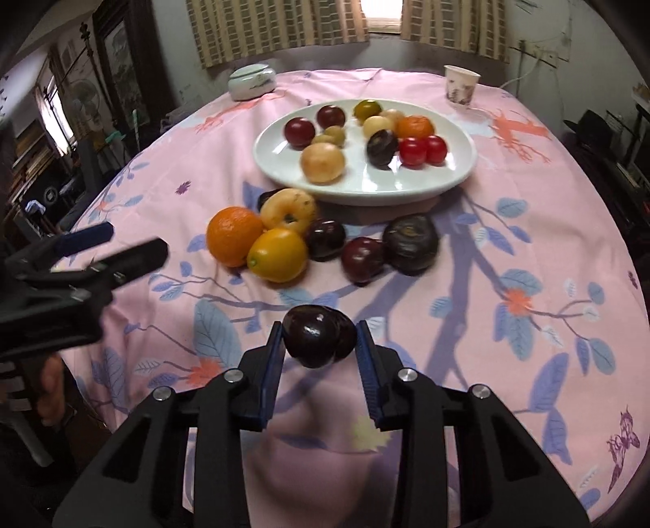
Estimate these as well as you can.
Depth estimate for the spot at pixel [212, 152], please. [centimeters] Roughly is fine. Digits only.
35
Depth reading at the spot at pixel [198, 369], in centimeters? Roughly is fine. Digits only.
14
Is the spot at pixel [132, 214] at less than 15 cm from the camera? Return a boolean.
false
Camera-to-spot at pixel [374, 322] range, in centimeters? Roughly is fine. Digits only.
16
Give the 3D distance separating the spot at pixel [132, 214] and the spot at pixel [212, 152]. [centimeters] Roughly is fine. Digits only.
16
